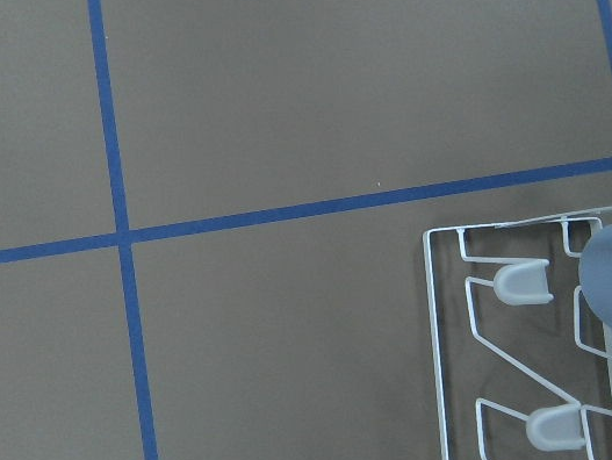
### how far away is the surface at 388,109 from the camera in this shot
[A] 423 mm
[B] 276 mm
A

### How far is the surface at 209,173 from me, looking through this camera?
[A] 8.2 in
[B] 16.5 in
B

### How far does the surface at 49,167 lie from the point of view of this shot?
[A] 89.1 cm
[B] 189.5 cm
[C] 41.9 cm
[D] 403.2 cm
C

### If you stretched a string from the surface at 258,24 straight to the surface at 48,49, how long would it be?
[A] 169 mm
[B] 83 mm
A

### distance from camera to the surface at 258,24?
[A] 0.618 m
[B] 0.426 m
B

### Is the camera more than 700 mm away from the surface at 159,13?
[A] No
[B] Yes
A

